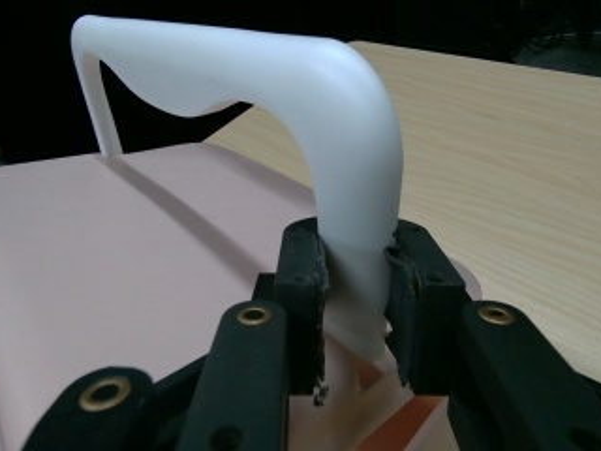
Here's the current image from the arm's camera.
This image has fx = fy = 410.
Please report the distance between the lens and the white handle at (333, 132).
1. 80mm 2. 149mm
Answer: 1.
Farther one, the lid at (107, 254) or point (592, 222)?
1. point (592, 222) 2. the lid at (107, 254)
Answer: 1.
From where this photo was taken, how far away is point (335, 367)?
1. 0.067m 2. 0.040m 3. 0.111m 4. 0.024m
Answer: 3.
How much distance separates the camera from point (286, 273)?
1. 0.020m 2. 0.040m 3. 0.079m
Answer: 3.
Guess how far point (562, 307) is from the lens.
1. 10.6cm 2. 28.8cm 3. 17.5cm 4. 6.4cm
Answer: 2.
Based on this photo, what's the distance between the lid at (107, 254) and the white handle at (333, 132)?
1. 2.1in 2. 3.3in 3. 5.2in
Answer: 3.
